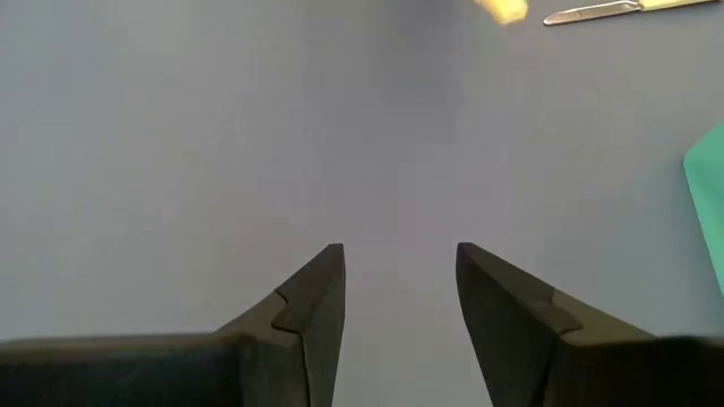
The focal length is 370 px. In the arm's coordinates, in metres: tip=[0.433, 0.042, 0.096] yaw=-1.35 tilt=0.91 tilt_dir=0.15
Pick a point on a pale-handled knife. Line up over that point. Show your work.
Pale-handled knife: pixel (574, 17)
Spot straight below the gripper: (363, 333)
Gap right in the picture ≈ 0.193 m
Gap up in the picture ≈ 0.280 m
Picture right, in the arm's axes = (cos(yaw), sin(yaw)) = (cos(-1.35), sin(-1.35)) = (0.219, -0.976)
Picture up, in the arm's axes = (-sin(yaw), cos(yaw)) = (0.976, 0.219)
Move = gap right × picture right + gap up × picture up = 0.193 × (0.219, -0.976) + 0.280 × (0.976, 0.219) = (0.316, -0.127) m
Goal = tip + move = (0.433, 0.042) + (0.316, -0.127) = (0.749, -0.085) m
Distance to move = √(0.316² + (-0.127)²) = 0.341 m
Lined up before moving (within 0.02 m)? 0.341 ≥ 0.02, so no
